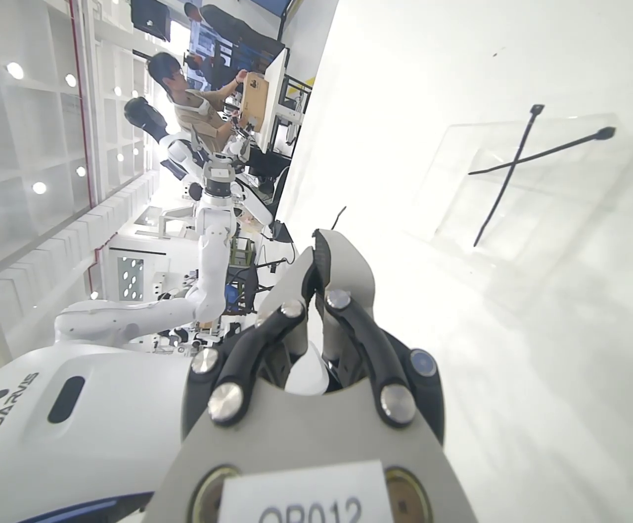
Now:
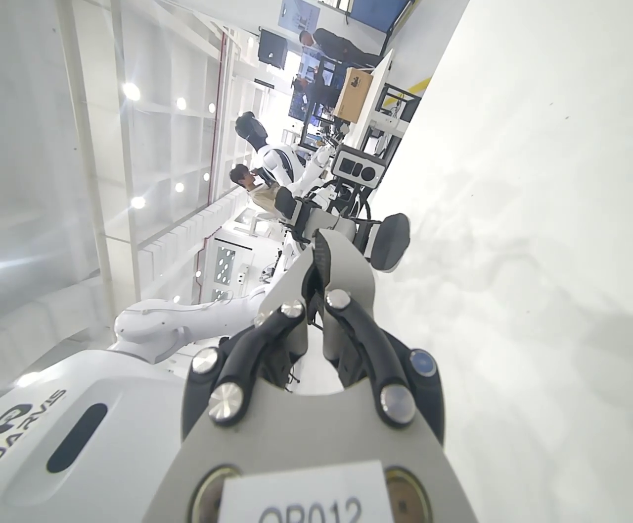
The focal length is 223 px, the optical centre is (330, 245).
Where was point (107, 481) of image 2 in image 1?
[106, 419]
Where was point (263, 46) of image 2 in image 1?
[137, 10]
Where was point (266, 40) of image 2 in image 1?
[140, 3]
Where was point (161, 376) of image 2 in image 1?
[124, 352]
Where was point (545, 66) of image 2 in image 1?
[357, 111]
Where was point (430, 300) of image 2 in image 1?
hidden
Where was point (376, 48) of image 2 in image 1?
[273, 32]
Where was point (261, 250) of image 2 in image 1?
[178, 253]
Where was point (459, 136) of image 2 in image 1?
[330, 143]
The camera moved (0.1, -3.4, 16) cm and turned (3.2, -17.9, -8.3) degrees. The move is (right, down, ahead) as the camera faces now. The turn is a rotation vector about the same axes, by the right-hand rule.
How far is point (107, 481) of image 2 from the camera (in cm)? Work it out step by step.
In image 1: (106, 419)
Lens distortion: too large to triangulate
Depth by eye: about 24.7 cm
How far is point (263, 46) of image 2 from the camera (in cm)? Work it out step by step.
In image 1: (137, 10)
Lens distortion: small
Without the rotation = (137, 10) rotated by (-3.2, 17.9, 8.3) degrees = (267, 53)
Shift in y = 53 - 46 = 7 px, too small to triangulate
Depth by eye: about 355.9 cm
